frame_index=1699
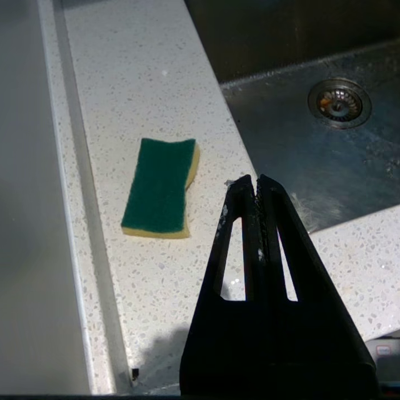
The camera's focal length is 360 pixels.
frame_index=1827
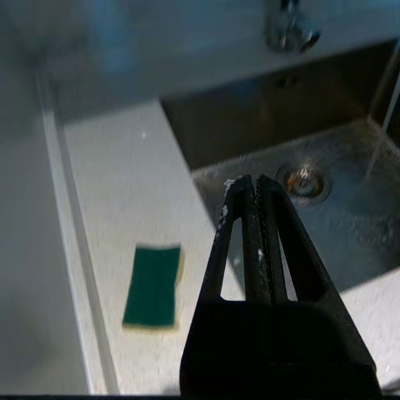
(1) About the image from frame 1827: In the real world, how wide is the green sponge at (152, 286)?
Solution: 5.5 cm.
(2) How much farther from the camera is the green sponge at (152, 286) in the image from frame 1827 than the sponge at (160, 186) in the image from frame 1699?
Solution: 6.5 cm.
